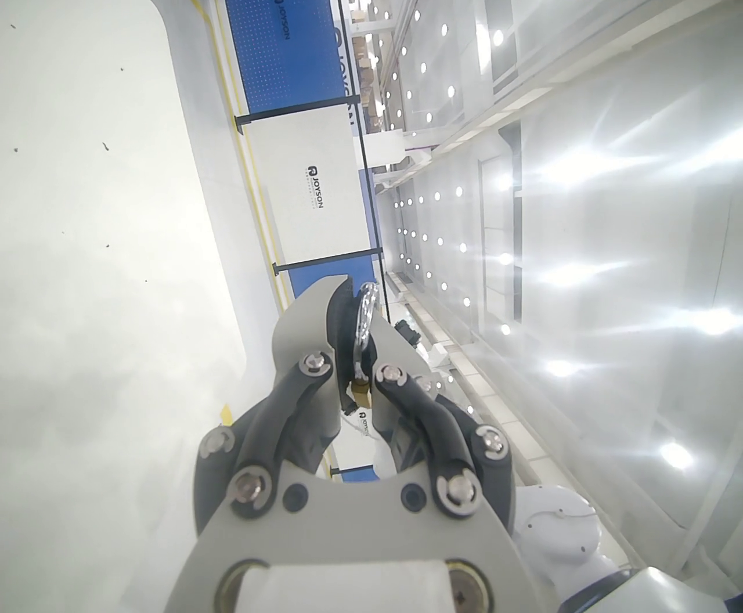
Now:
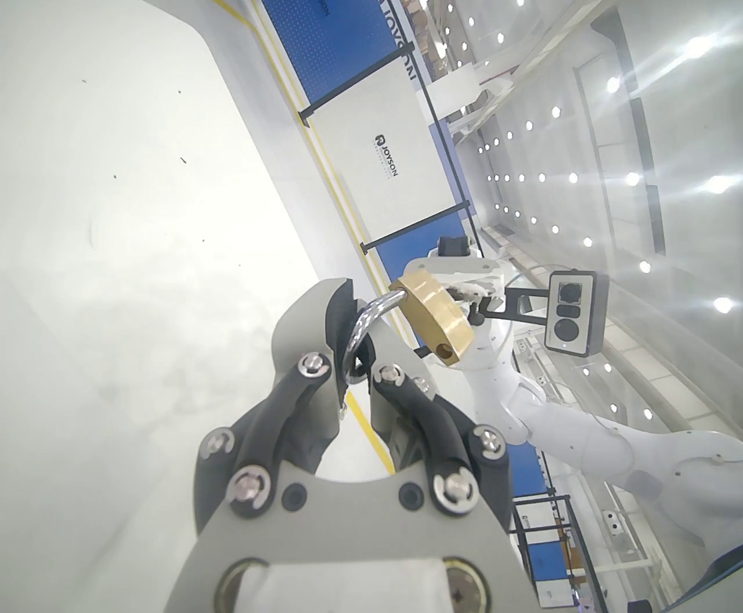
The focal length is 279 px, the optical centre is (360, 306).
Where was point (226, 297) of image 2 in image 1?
[124, 318]
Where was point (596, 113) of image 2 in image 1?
[488, 201]
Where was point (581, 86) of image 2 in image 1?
[481, 177]
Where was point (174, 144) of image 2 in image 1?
[100, 126]
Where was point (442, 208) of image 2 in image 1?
[358, 249]
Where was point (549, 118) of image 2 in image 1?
[453, 195]
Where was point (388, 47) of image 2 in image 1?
[336, 90]
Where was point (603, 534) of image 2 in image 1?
hidden
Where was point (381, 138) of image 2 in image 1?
[313, 169]
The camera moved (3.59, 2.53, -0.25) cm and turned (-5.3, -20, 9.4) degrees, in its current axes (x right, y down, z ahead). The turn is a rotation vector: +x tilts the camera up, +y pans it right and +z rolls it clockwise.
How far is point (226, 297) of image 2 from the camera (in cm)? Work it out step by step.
Same point in image 1: (124, 318)
Lens distortion: too large to triangulate
Estimated depth ≈ 33.4 cm
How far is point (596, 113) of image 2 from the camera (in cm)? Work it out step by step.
Same point in image 1: (488, 201)
Lens distortion: too large to triangulate
Estimated depth ≈ 422.6 cm
